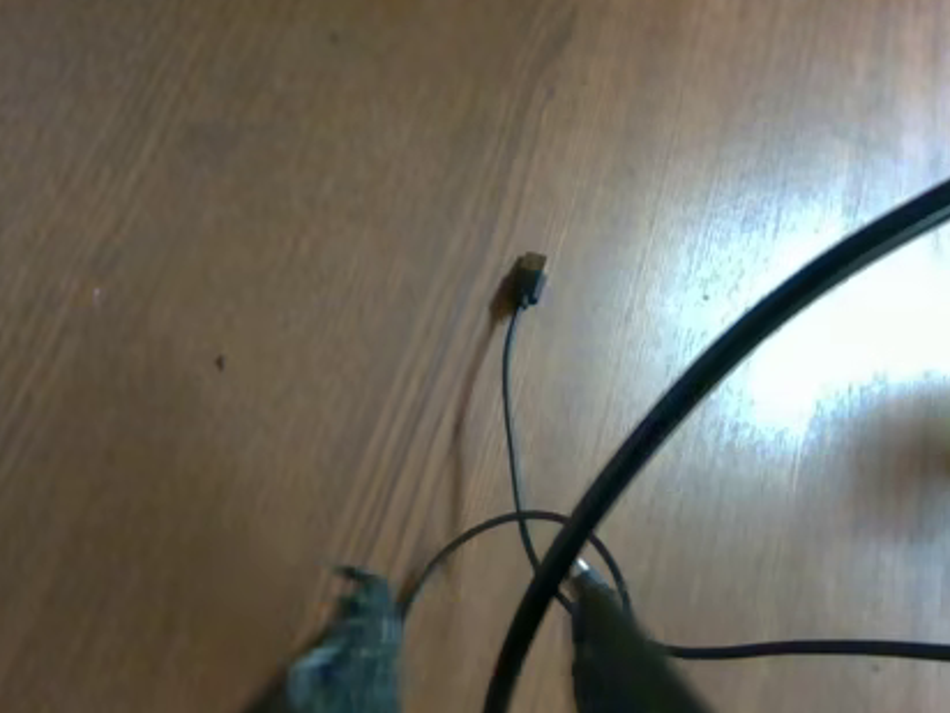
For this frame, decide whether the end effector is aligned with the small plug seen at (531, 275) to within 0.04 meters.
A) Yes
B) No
B
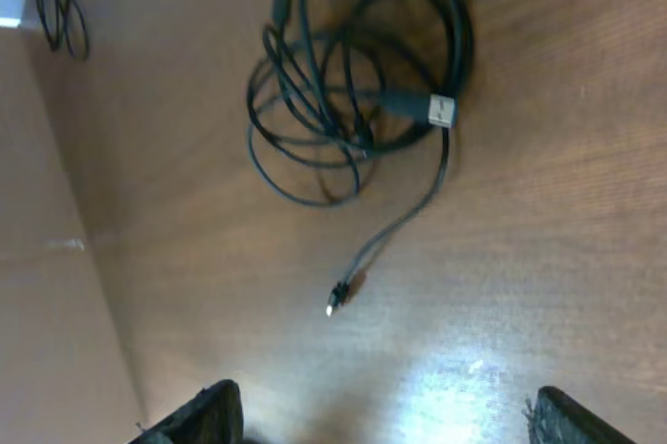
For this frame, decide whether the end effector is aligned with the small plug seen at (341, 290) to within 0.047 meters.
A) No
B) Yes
A
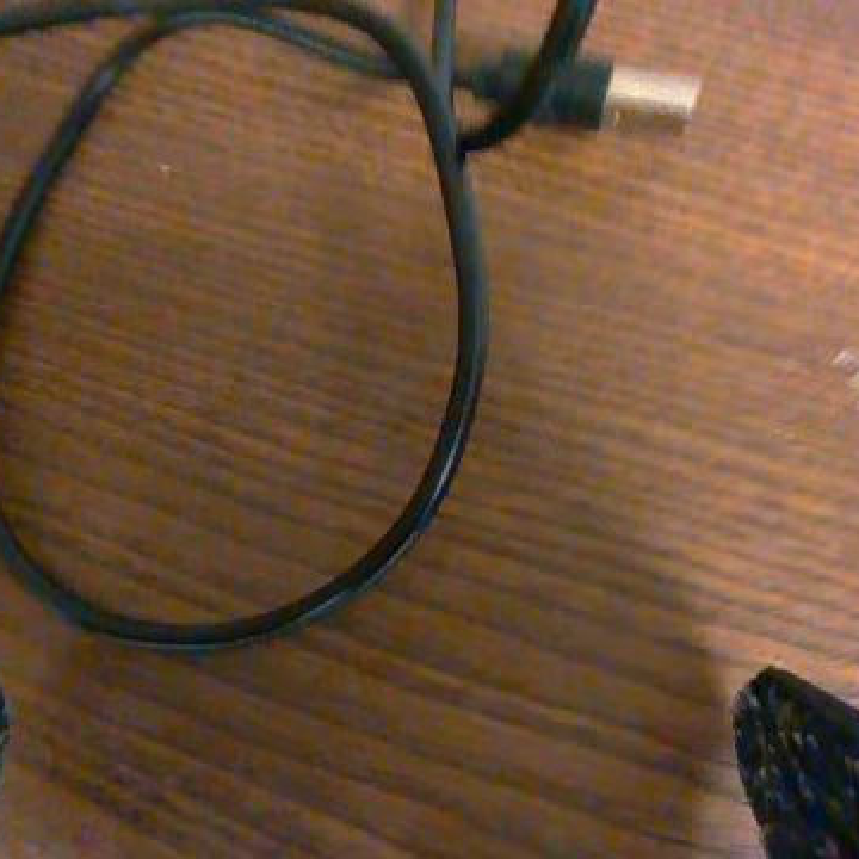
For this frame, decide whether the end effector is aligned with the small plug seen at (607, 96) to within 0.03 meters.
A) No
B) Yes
A
